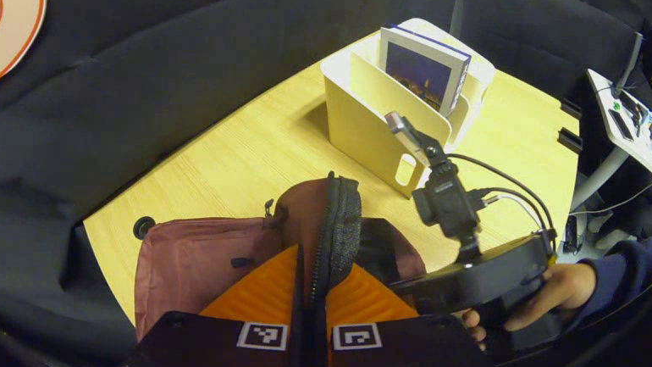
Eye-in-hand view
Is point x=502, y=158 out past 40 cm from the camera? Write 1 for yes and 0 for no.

1

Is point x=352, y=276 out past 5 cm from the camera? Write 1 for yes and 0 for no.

1

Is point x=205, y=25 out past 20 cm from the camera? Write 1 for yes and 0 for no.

1

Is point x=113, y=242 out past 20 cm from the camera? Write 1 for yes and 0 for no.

1

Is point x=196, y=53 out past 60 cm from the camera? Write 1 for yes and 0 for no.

0

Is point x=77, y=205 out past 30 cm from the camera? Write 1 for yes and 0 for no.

1

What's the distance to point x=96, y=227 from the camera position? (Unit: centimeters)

Around 43.5 cm

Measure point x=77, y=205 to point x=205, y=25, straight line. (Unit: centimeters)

Around 49.6 cm

